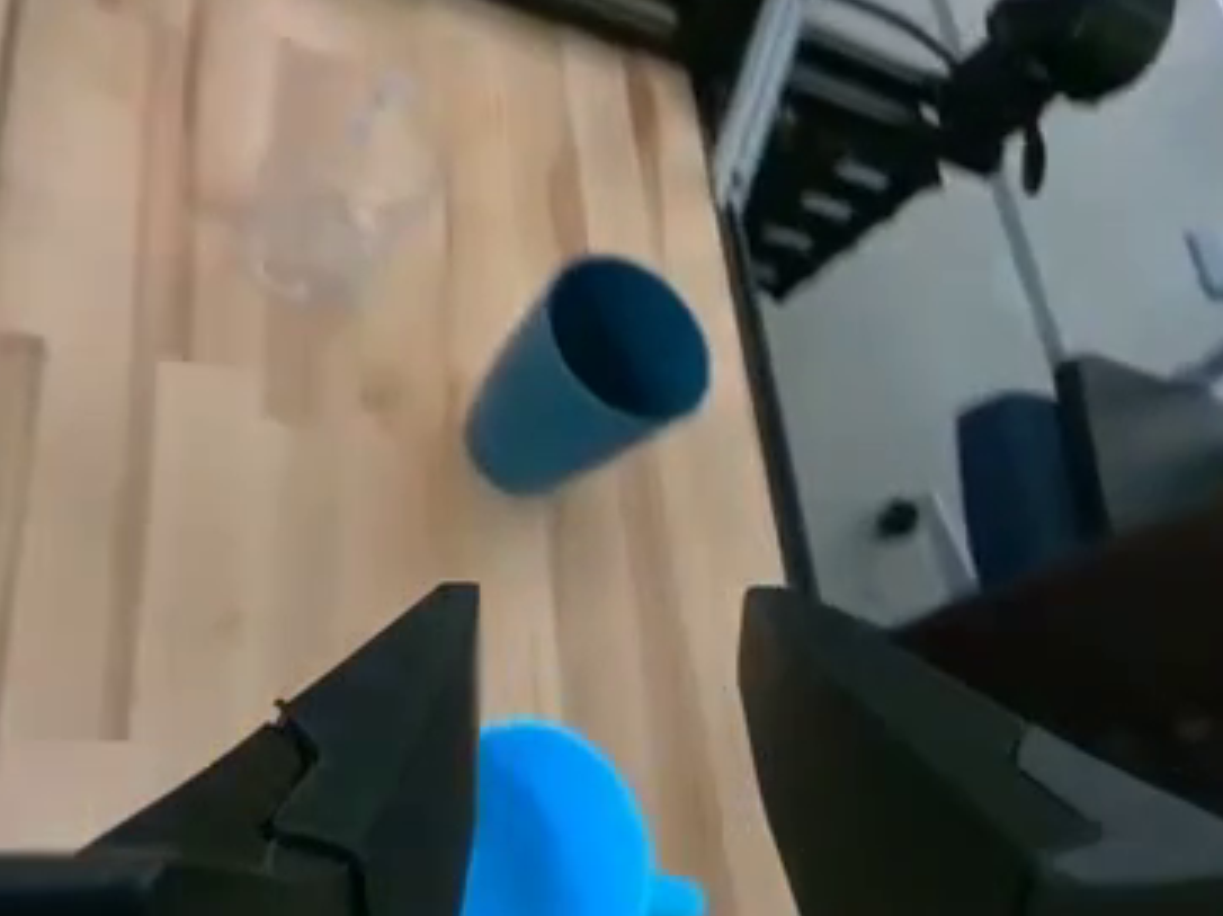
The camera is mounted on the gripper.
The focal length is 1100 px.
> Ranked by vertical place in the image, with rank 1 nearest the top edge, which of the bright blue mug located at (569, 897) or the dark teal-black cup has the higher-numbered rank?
The bright blue mug
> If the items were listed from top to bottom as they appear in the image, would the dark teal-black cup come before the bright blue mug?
Yes
